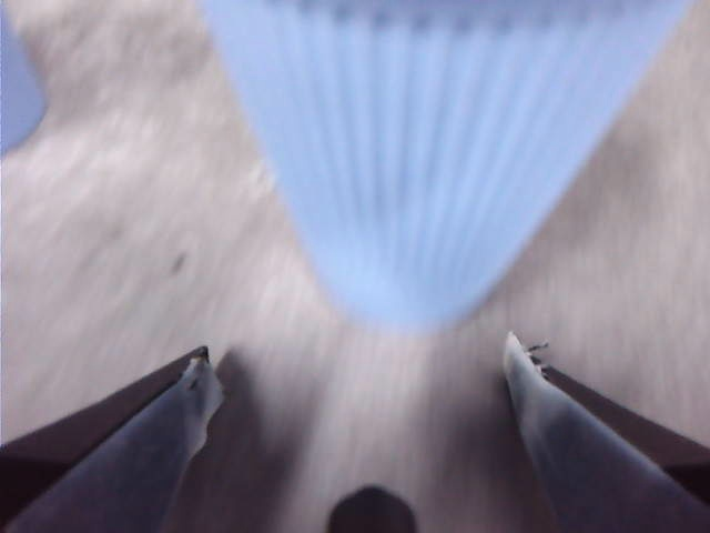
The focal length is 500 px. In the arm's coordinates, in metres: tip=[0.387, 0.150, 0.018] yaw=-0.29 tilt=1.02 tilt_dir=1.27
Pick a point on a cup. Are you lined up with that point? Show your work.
Cup: at (443, 143)
Spot straight below the gripper: (363, 361)
Offset right in the picture ≈ 0.008 m
Offset up in the picture ≈ -0.007 m, after correcting for the viewing angle (in raw pixels, the point is above the landing spot)
Picture right, in the arm's axes = (cos(yaw), sin(yaw)) = (cos(-0.29), sin(-0.29)) = (0.958, -0.286)
Picture up, in the arm's axes = (-sin(yaw), cos(yaw)) = (0.286, 0.958)
Move = offset right · picture right + offset up · picture up = 0.008 · (0.958, -0.286) + (-0.007) · (0.286, 0.958) = (0.006, -0.009) m
Target = tip + move = (0.387, 0.150) + (0.006, -0.009) = (0.393, 0.141) m
Length of the move = √(0.006² + (-0.009)²) = 0.011 m
Lined up (within 0.02 m)? 0.011 < 0.02, so yes
